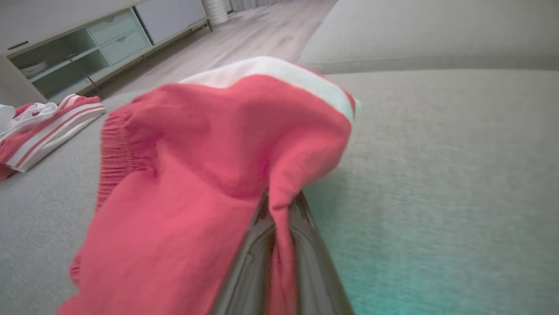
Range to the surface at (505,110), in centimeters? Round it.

Approximately 16 cm

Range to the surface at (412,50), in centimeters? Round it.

Approximately 37 cm

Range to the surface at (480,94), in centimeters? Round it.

Approximately 18 cm

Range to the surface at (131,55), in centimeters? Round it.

Approximately 178 cm

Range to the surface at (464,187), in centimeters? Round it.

Approximately 12 cm

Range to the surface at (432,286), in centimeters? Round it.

Approximately 10 cm

